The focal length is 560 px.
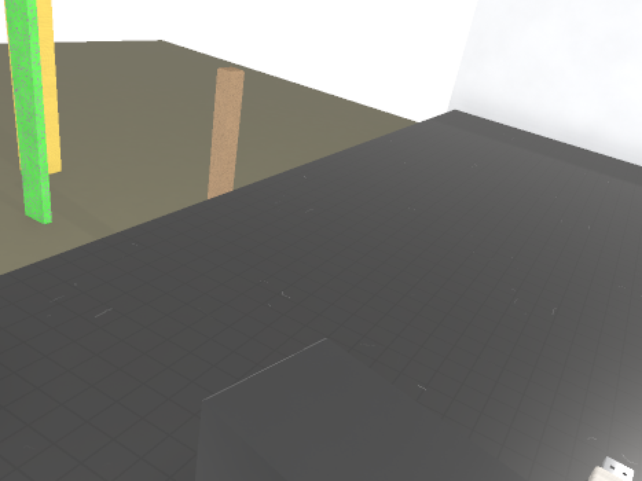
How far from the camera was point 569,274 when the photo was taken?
412 mm

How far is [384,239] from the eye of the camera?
0.410m

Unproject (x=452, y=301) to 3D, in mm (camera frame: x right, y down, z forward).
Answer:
(83, 38, 346)

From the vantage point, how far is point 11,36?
1922mm

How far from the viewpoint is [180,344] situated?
267mm

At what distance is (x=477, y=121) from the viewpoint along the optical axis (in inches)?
32.93

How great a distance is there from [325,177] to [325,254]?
0.147m

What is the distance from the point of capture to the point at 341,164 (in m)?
0.547

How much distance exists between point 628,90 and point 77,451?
2.633 ft

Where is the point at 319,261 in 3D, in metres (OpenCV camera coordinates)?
(-0.001, 0.014, 0.363)

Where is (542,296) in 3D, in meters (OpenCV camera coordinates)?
(0.151, 0.038, 0.373)

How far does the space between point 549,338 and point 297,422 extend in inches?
9.06

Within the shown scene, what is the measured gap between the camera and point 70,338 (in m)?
0.258

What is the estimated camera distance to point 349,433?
0.478 feet

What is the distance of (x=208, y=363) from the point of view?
25.8 centimetres

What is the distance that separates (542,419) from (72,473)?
0.204 metres
